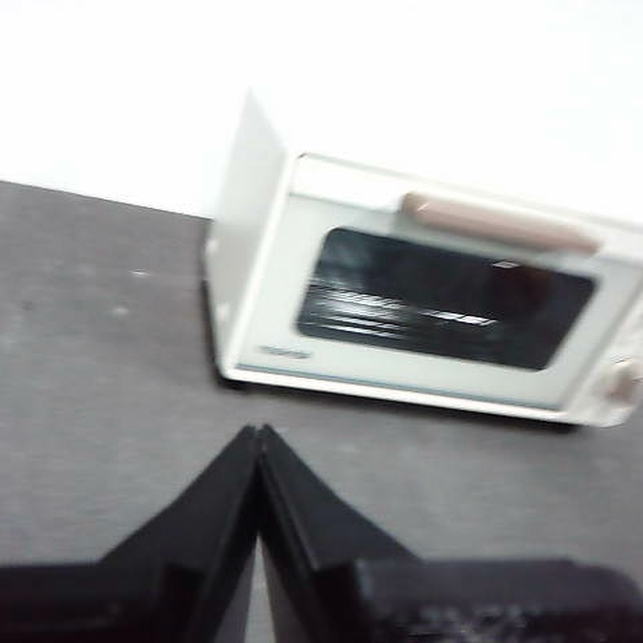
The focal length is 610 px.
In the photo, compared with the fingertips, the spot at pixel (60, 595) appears lower.
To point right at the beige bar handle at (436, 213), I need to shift 11 cm to the right and 0 cm up.
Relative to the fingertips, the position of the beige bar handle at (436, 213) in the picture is higher.
